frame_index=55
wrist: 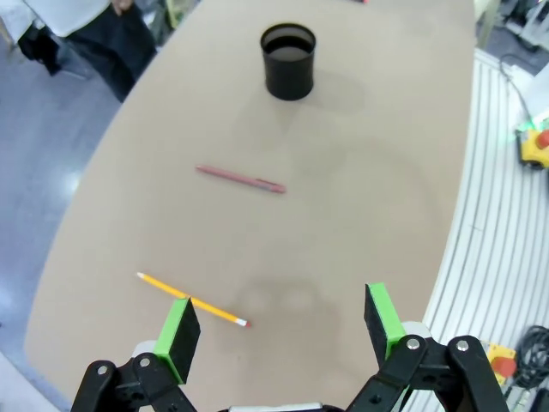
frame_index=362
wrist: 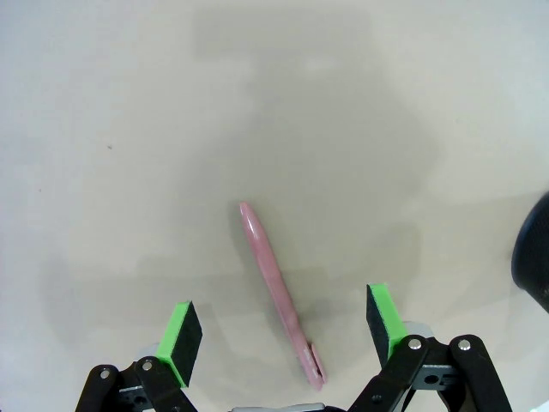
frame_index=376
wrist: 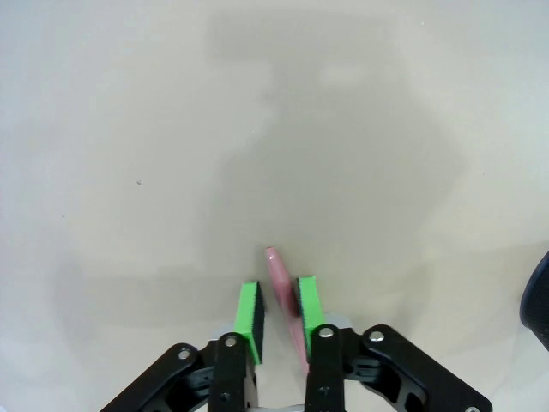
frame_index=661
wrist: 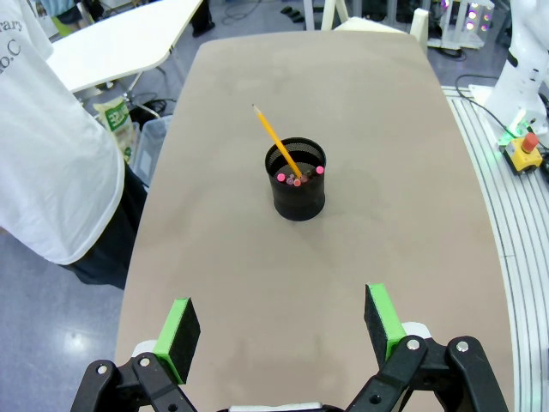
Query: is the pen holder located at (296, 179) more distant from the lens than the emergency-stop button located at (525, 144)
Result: no
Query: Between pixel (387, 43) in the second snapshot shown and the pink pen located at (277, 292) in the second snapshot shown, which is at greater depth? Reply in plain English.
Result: Of pixel (387, 43) in the second snapshot shown and the pink pen located at (277, 292) in the second snapshot shown, the more remote from the camera is the pink pen located at (277, 292) in the second snapshot shown.
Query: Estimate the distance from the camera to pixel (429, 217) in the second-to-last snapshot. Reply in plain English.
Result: The camera's distance to pixel (429, 217) in the second-to-last snapshot comes out to 14.2 centimeters.
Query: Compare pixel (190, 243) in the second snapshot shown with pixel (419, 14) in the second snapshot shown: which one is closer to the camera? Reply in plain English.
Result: Of the two, pixel (190, 243) in the second snapshot shown and pixel (419, 14) in the second snapshot shown, the one nearest the camera is pixel (419, 14) in the second snapshot shown.
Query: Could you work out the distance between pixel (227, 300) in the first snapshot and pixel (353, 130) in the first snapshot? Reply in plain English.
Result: The distance of pixel (227, 300) in the first snapshot from pixel (353, 130) in the first snapshot is about 32.1 centimeters.
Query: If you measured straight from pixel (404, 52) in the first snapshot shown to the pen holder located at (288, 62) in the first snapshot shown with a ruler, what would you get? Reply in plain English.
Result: Going straight from pixel (404, 52) in the first snapshot shown to the pen holder located at (288, 62) in the first snapshot shown covers 27.4 centimeters.
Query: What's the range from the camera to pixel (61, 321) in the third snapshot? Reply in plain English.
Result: The distance between the lens and pixel (61, 321) in the third snapshot is 17.9 centimeters.
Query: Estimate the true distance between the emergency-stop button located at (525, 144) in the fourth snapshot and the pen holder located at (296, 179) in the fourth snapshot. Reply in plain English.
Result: The Euclidean distance from the emergency-stop button located at (525, 144) in the fourth snapshot to the pen holder located at (296, 179) in the fourth snapshot measures 60.7 centimeters.
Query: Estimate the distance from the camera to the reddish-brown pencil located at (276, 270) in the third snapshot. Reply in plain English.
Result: The photo places the reddish-brown pencil located at (276, 270) in the third snapshot at a depth of 15.2 centimeters.
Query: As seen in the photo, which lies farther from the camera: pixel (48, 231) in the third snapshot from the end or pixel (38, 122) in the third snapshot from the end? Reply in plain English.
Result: Between pixel (48, 231) in the third snapshot from the end and pixel (38, 122) in the third snapshot from the end, the more distant from the lens is pixel (48, 231) in the third snapshot from the end.
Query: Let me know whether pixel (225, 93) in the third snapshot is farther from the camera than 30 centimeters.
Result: no
